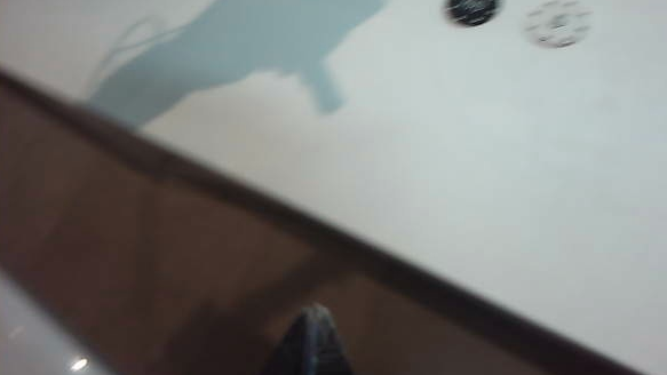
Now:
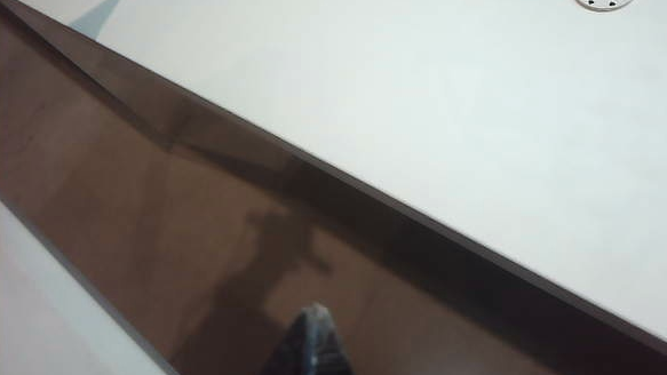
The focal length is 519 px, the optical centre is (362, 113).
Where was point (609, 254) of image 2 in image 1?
[573, 292]
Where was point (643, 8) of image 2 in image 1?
[595, 40]
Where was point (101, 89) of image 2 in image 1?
[85, 125]
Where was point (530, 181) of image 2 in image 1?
[496, 223]
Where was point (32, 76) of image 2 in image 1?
[15, 117]
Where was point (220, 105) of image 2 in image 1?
[196, 165]
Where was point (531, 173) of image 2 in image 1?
[496, 215]
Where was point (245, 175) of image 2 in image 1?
[236, 200]
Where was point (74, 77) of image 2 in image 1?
[57, 115]
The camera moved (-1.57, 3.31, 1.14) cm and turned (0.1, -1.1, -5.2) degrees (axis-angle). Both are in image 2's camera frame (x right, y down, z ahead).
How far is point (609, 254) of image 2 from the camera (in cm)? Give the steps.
In image 1: (573, 292)
Lens distortion: small
Corrected for the turn = (573, 292) rotated by (-0.1, 1.1, 5.2) degrees = (567, 313)
Parallax in y = 313 - 254 = 59 px
Pixels from centre = 313 - 113 = 200 px
Depth = (focal length · move down - pixels from centre · move ahead) / parallax = (519 · 3.31 - 200 · 1.14) / 59 = (1717.89 - 228) / 59 = 1489.89 / 59 = 25.3 cm
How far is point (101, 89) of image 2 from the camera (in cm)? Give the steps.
In image 1: (85, 125)
Lens distortion: small
Corrected for the turn = (85, 125) rotated by (-0.1, 1.1, 5.2) degrees = (98, 101)
Parallax in y = 101 - 89 = 12 px
Pixels from centre = 101 - 113 = -12 px
Depth = (focal length · move down - pixels from centre · move ahead) / parallax = (519 · 3.31 - (-12) · 1.14) / 12 = (1717.89 - (-13.68)) / 12 = 1731.57 / 12 = 144.3 cm
